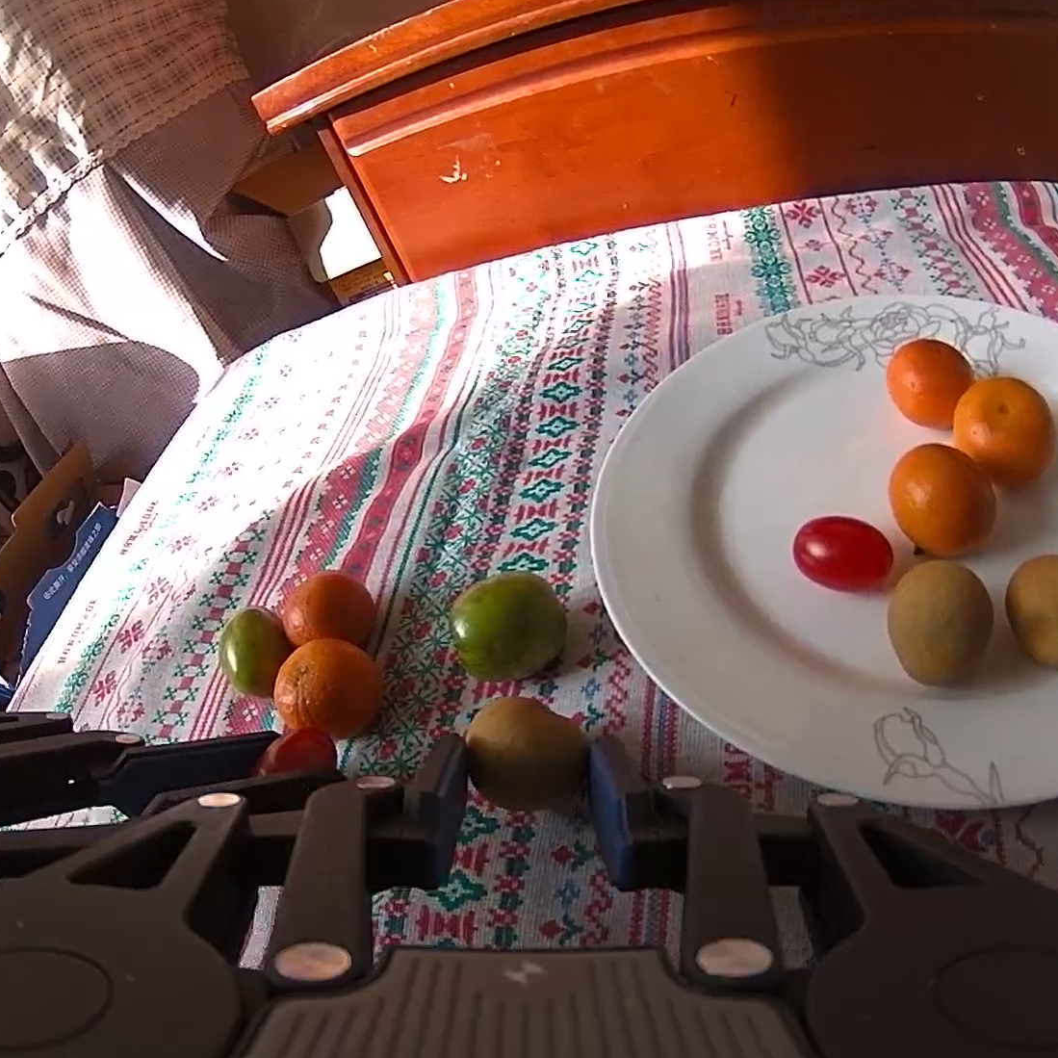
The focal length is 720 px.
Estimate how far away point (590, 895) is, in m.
0.153
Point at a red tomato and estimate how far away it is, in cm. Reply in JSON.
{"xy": [842, 554], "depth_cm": 16.8}
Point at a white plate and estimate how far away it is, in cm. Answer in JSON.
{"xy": [706, 476], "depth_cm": 22.0}
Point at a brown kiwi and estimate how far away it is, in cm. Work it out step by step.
Position in the image: (528, 750)
Opposite edges: (518, 811), (532, 698)
Size in the image = sqrt((532 - 518)^2 + (811 - 698)^2) = 114 px
Physical size: about 2.3 cm
Distance = focal length * physical size / size in the image = 720 * 2.3 / 114 = 14.5 cm
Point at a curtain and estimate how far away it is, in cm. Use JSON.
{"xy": [51, 177], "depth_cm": 42.6}
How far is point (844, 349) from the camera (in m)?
0.233
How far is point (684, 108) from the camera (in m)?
0.298
